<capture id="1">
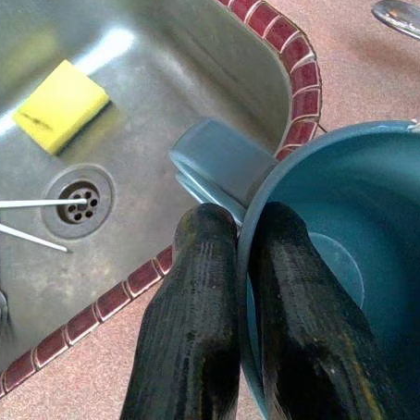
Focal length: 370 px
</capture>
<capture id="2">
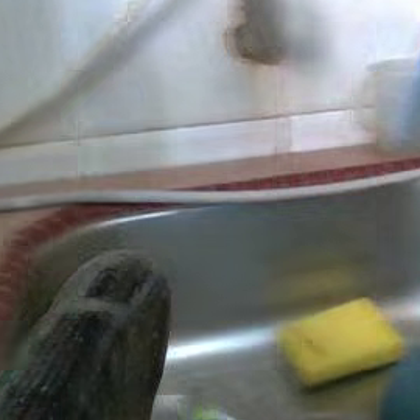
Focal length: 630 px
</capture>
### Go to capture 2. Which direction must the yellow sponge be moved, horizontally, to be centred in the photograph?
Left

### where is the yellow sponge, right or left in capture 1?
Left

